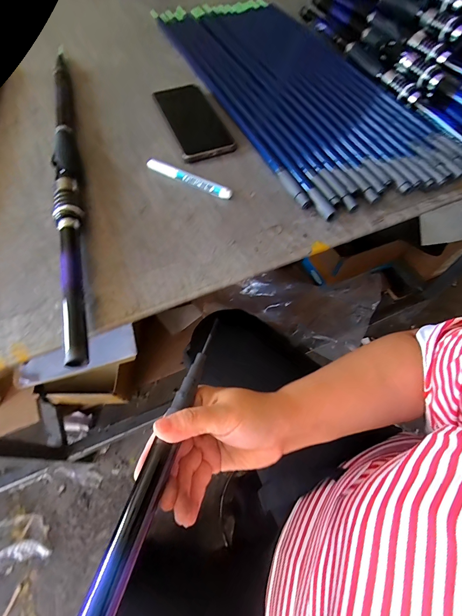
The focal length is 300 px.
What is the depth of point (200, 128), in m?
0.431
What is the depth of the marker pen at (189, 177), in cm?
38.3
